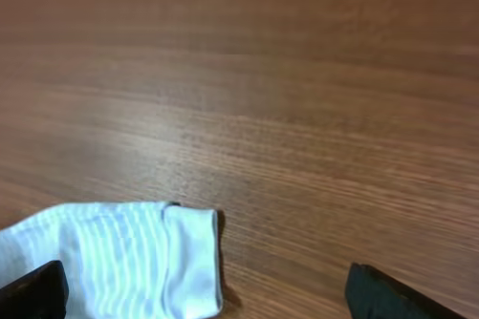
Still short of the striped cloth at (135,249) after the jaws advance 10 in straight ahead? Write 1 for yes and 0 for no. -> 0
Which direction, left or right, aligns the end effector with the striped cloth? -> Left
